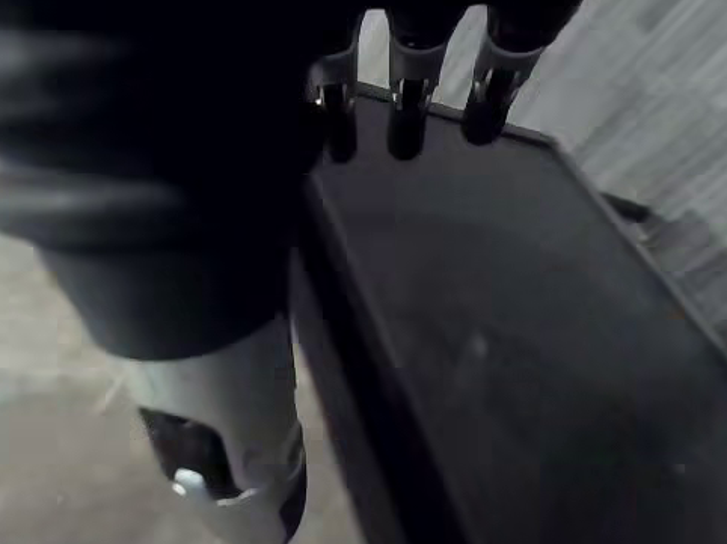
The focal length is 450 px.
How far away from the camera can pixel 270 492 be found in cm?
9.8

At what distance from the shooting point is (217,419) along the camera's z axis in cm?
8.8

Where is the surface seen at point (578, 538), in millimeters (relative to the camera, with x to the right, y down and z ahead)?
(95, 119, 210)

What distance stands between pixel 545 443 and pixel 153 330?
21.6 cm

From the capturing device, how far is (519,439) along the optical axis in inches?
8.80

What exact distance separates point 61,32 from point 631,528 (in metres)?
0.29

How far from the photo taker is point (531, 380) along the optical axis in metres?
0.25

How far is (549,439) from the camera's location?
0.24 meters

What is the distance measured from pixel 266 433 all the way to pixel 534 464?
0.560ft

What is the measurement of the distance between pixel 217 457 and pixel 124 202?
2.00 inches

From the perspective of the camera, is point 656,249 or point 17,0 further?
point 656,249

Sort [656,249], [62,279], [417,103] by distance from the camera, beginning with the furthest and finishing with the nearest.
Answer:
[656,249]
[417,103]
[62,279]

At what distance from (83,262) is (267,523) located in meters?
0.08

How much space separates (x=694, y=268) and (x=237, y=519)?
2.244 feet

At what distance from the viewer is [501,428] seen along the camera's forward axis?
0.721 feet

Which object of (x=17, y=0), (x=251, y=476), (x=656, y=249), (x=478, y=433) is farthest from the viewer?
(x=656, y=249)

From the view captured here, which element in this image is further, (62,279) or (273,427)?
(273,427)

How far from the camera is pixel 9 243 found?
297mm

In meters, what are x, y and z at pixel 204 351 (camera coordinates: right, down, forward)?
(-0.028, 0.014, 0.080)

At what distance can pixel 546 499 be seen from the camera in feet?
0.70

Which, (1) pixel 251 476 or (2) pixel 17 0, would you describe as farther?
(1) pixel 251 476

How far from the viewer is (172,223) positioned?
0.06m

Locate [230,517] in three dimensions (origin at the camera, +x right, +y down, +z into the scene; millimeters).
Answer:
(-30, 55, 101)
